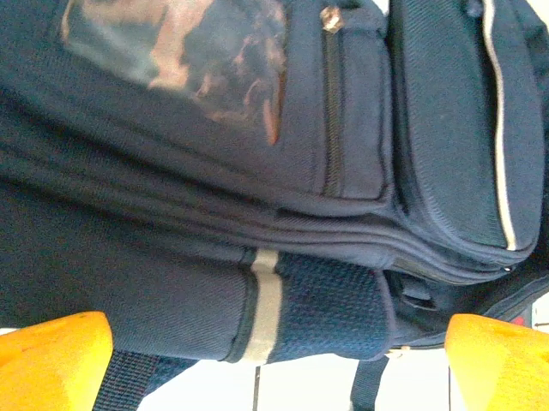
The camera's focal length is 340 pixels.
I need to move sideways to line up with the backpack at column 263, row 181, and the move is 0.005 m to the left.
The zipper at column 330, row 16 appears at a camera distance of 0.166 m.
For the tool tip to get to the dark strap at column 366, row 383, move it 0.063 m to the right, 0.140 m down and 0.086 m forward.
Along where the gripper points, the separation between its tips and the backpack at column 263, row 181 is 0.054 m.
